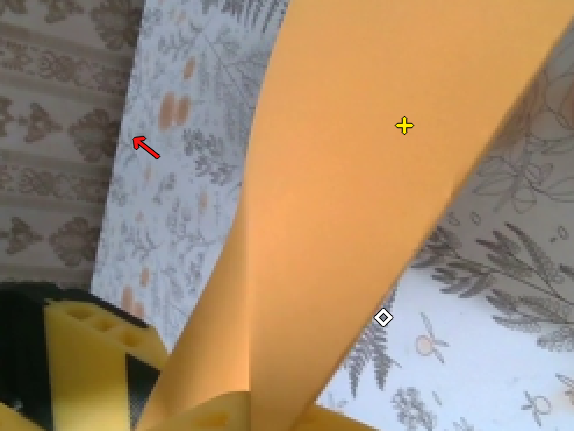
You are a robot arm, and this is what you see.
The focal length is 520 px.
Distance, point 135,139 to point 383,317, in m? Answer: 0.413 m
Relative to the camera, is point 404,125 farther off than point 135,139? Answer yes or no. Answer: no
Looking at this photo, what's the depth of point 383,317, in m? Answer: 0.247 m
